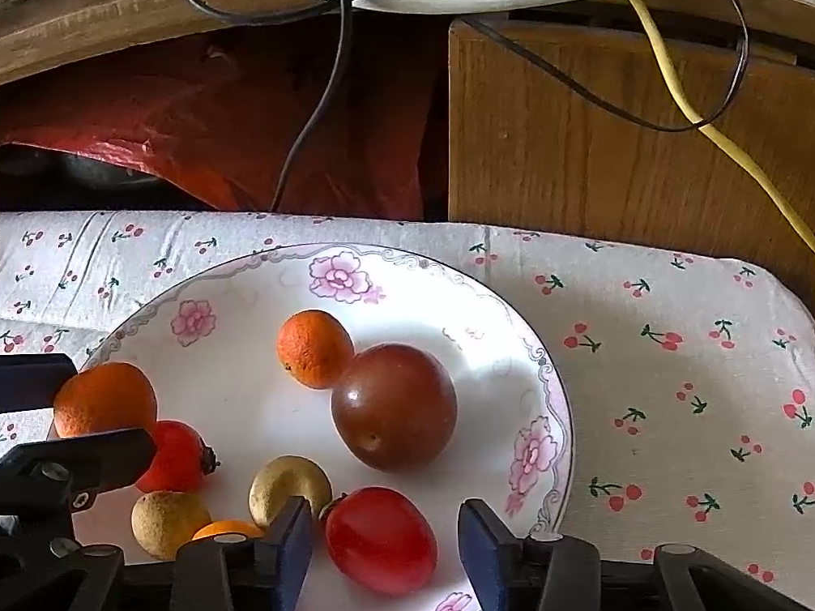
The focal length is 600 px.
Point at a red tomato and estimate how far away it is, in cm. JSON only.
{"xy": [381, 543], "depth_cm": 16.4}
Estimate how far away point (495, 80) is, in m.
0.230
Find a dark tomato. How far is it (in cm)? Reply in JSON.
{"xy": [394, 396], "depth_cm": 18.3}
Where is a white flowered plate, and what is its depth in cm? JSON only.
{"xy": [205, 341], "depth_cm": 24.2}
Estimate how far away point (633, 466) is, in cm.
20.2
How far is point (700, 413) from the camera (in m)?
0.210
